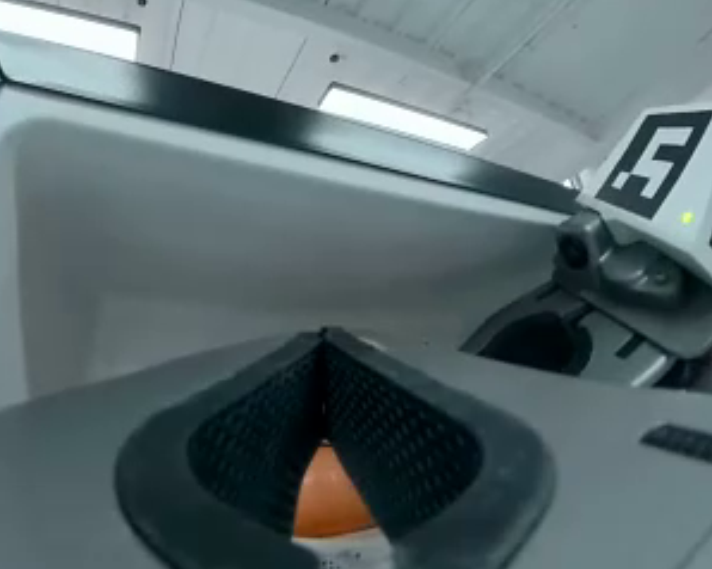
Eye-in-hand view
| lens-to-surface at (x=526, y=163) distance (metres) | 3.2 |
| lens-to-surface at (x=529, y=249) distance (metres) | 0.2 |
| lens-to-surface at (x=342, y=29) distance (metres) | 1.5 |
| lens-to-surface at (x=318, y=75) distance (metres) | 2.0 |
